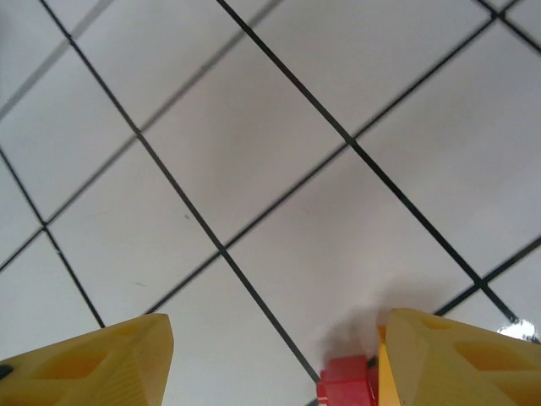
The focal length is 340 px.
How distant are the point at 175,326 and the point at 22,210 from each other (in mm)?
151

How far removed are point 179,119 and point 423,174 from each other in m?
0.153

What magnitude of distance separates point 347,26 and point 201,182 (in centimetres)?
12.8

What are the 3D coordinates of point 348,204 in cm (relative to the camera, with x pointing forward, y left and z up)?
(18.7, -4.4, 0.1)

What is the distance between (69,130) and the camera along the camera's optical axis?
0.242 metres

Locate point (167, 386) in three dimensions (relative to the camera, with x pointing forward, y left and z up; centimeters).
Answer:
(20.7, 6.4, -11.2)

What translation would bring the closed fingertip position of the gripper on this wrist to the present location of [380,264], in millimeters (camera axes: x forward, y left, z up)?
(87, -58, 3)

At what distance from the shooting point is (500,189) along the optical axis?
0.551 ft

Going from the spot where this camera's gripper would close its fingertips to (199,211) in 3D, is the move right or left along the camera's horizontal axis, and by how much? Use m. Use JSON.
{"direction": "left", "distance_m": 0.046}

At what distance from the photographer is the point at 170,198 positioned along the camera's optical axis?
0.216 metres

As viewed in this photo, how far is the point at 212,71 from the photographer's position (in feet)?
0.707

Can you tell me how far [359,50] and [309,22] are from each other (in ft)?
0.119

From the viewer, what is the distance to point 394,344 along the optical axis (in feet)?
0.286

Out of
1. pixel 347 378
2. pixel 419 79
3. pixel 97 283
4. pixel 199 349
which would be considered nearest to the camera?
pixel 347 378

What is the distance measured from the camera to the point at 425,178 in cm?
17.8

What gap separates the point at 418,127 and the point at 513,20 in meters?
0.071

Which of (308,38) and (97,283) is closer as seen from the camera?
(308,38)

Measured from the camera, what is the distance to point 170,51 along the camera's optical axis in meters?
0.225

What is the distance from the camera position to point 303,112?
198mm

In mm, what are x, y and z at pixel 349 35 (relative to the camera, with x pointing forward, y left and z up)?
(194, -46, 100)

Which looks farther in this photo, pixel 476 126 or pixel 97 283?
pixel 97 283

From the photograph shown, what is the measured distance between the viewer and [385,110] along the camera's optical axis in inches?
7.31

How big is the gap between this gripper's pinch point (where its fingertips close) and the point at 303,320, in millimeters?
101

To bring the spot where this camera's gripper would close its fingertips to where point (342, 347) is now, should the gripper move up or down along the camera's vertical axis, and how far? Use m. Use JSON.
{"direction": "down", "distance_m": 0.042}

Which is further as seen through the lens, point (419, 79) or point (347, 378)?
point (419, 79)

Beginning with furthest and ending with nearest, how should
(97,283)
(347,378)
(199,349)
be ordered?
1. (97,283)
2. (199,349)
3. (347,378)

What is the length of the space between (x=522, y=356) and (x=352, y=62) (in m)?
0.171
